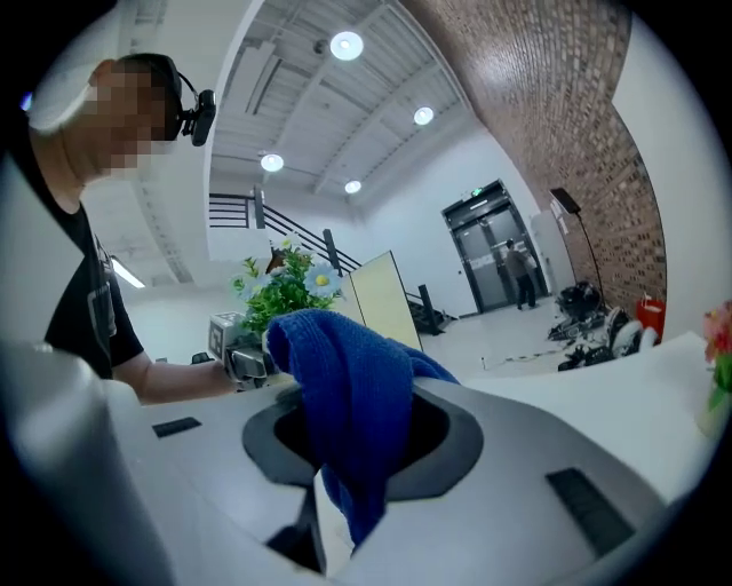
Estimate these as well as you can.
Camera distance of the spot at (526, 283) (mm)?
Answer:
Roughly 3502 millimetres
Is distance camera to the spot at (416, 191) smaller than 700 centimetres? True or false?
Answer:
True
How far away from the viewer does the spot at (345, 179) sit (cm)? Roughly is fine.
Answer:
Roughly 597 centimetres
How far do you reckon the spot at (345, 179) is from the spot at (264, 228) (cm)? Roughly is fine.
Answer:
Roughly 436 centimetres
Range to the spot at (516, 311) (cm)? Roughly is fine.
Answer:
Roughly 333 centimetres
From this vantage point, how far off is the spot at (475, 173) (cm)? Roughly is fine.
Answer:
Roughly 383 centimetres
